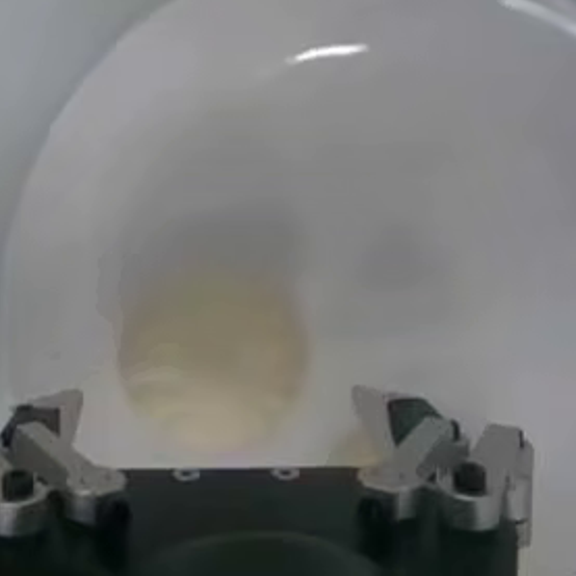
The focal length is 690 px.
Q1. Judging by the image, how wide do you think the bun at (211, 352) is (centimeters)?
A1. 8.0 cm

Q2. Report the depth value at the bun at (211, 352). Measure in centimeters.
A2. 30.9 cm

